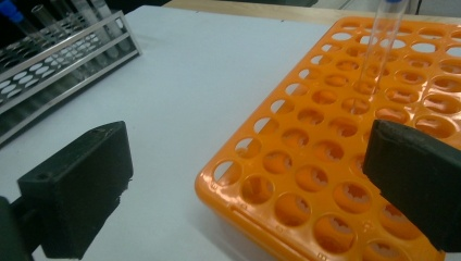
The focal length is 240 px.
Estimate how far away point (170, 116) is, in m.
0.28
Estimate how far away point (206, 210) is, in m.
0.19
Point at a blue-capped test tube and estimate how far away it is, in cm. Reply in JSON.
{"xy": [369, 75], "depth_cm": 17.1}
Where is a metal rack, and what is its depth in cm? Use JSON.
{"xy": [45, 72], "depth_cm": 31.5}
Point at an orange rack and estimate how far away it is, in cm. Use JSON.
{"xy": [282, 182], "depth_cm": 13.6}
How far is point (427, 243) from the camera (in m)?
0.10
